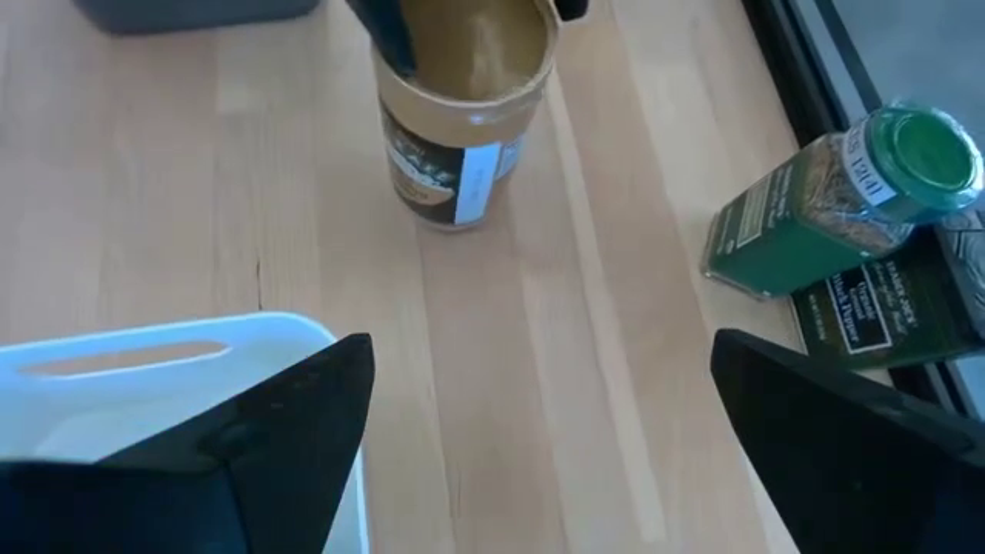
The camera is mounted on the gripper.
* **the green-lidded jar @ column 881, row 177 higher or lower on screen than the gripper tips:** Higher
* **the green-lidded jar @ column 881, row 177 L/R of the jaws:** Right
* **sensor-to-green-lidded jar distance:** 174 mm
